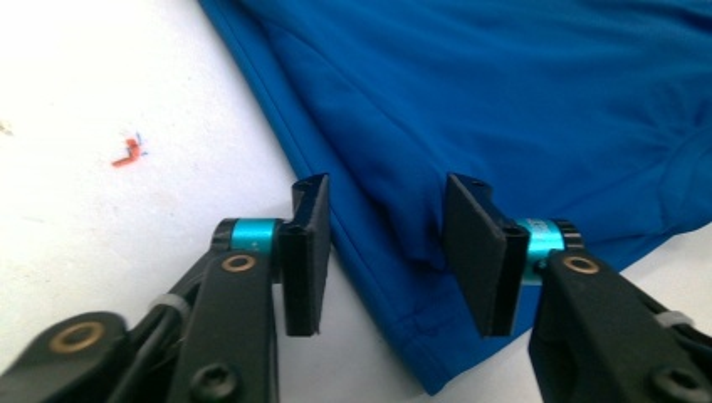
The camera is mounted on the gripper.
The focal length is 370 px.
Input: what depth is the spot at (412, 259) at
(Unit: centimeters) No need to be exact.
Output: 10
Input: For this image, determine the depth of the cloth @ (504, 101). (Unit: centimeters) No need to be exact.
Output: 15
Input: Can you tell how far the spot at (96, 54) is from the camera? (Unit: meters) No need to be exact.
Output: 0.14
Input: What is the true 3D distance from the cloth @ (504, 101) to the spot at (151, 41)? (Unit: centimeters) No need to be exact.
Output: 14
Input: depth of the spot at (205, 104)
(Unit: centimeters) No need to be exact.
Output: 13
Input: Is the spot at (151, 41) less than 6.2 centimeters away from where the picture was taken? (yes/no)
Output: No.
